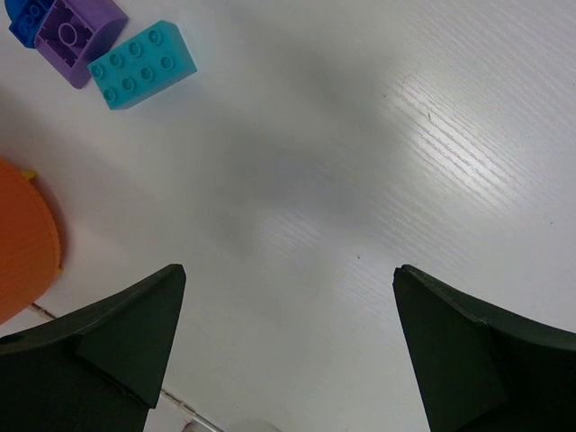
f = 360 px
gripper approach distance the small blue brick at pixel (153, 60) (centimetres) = 14.3
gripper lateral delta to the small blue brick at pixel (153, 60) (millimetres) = 86 left
